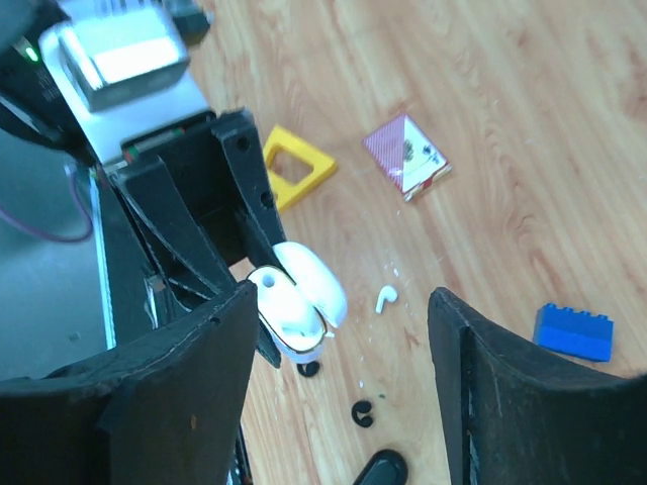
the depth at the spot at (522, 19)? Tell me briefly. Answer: It's roughly 0.536 m from the lens.
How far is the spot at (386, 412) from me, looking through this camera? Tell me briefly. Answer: The camera is 0.443 m from the spot at (386, 412).
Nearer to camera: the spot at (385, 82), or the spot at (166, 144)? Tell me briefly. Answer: Pretty sure it's the spot at (166, 144).
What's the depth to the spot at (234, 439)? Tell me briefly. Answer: The spot at (234, 439) sits about 0.123 m away.
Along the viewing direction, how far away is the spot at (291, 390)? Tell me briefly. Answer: Looks like 0.471 m.
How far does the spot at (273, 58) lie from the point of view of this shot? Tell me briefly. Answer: That's 0.606 m.
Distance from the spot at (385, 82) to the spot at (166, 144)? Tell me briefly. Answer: About 0.410 m, straight-line.
